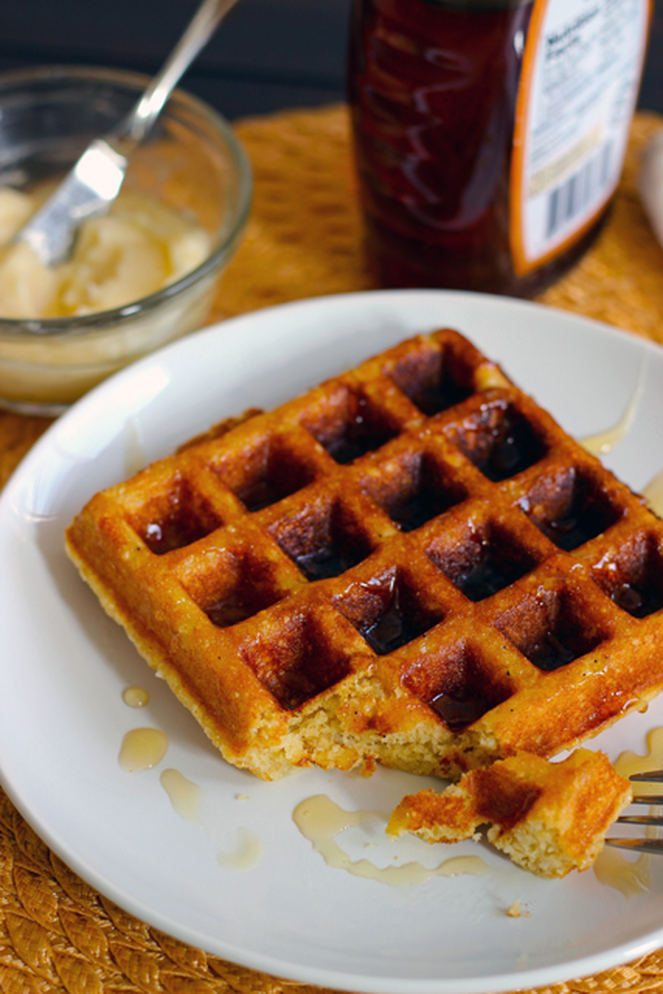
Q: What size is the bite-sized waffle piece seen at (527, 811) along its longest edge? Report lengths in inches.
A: Approx. 1.9 in.
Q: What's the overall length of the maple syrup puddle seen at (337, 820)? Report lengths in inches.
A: Approx. 1.7 in.
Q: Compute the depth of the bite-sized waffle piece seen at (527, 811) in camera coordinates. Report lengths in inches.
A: Approx. 12.1 in.
